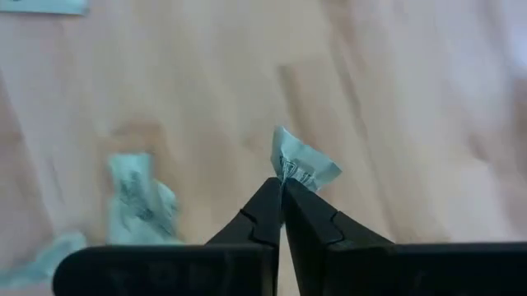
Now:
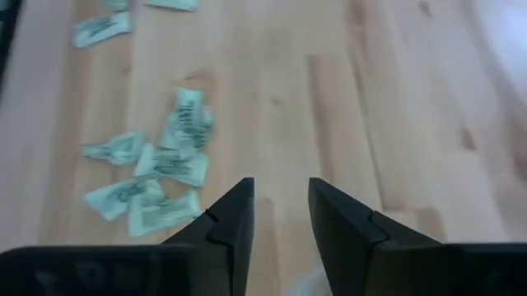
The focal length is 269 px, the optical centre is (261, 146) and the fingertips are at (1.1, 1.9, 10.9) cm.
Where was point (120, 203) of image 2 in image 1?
out of view
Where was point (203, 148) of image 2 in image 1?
[173, 231]
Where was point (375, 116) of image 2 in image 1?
[375, 135]
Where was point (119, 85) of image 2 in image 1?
[15, 163]
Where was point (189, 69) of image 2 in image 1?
[116, 120]
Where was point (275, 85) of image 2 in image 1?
[243, 116]
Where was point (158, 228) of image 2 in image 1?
out of view
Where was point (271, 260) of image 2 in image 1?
out of view
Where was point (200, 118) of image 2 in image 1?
[158, 199]
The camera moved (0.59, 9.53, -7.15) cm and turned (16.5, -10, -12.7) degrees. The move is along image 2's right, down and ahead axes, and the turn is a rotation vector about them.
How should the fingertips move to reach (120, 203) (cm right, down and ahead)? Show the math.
Same point in image 1: out of view, so can't triangulate
Depth by eye ~ 21.4 cm
Right of the camera = (x - centre x) * depth / focal length = (120 - 261) * 21.4 / 269 = -11.2 cm
Down from the camera = (y - centre y) * depth / focal length = (203 - 146) * 21.4 / 269 = 4.5 cm
Offset = (right, down, depth) - fingertips = (-11.2, 4.5, 21.4) - (1.1, 1.9, 10.9) = (-12.3, 2.6, 10.5) cm
Between the fingers? no
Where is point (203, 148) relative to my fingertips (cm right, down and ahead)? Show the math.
Same point in image 1: (173, 231)
Lens distortion: small
Corrected for the turn = (173, 231) rotated by (-16.5, 10, 12.7) degrees = (188, 300)
Shift in y = 300 - 148 = 152 px
Pixels from centre = 300 - 146 = 154 px
Depth = (focal length * move down - pixels from centre * move ahead) / shift = (269 * 9.53 - 154 * (-7.15)) / 152 = (2563.57 - (-1101.1)) / 152 = 3664.67 / 152 = 24.1 cm
Right of the camera = (x - centre x) * depth / focal length = (203 - 261) * 24.1 / 269 = -5.2 cm
Down from the camera = (y - centre y) * depth / focal length = (148 - 146) * 24.1 / 269 = 0.2 cm
Offset = (right, down, depth) - fingertips = (-5.2, 0.2, 24.1) - (1.1, 1.9, 10.9) = (-6.3, -1.7, 13.2) cm
Between the fingers? no
